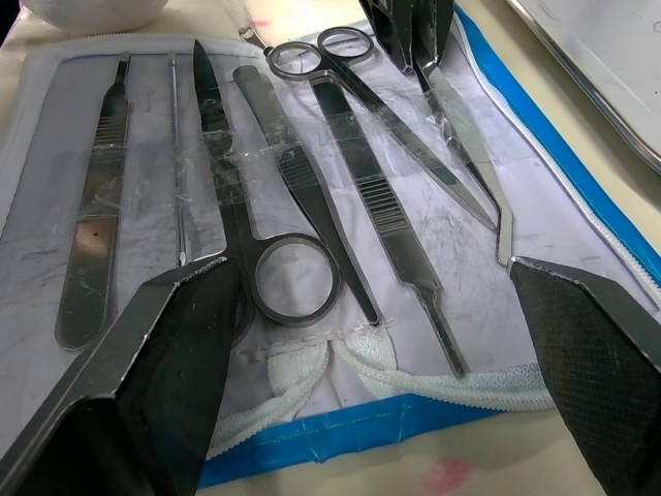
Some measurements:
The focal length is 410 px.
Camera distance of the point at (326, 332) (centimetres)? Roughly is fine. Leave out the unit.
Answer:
10
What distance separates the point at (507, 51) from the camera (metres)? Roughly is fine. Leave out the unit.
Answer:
0.18
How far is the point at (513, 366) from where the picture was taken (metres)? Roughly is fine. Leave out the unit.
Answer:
0.09
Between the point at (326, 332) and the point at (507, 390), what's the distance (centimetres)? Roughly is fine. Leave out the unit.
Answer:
4
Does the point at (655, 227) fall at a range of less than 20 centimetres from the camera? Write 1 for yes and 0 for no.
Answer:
1
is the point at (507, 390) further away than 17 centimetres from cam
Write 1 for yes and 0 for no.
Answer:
0
